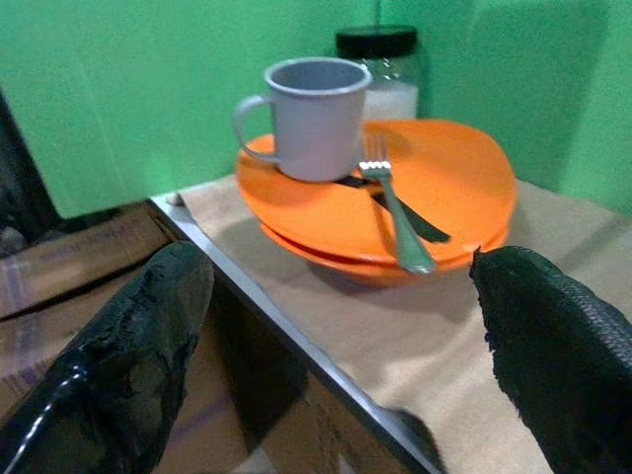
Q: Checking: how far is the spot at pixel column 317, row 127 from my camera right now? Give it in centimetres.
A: From the viewpoint of this photo, the spot at pixel column 317, row 127 is 29.2 cm away.
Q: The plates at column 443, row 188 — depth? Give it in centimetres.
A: The distance from the camera to the plates at column 443, row 188 is 30.5 cm.
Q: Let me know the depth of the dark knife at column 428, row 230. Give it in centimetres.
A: The estimated depth of the dark knife at column 428, row 230 from the camera is 26.3 cm.
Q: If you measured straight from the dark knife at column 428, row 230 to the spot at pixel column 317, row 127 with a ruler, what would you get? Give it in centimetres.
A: The real-world distance between the dark knife at column 428, row 230 and the spot at pixel column 317, row 127 is approximately 10.8 cm.
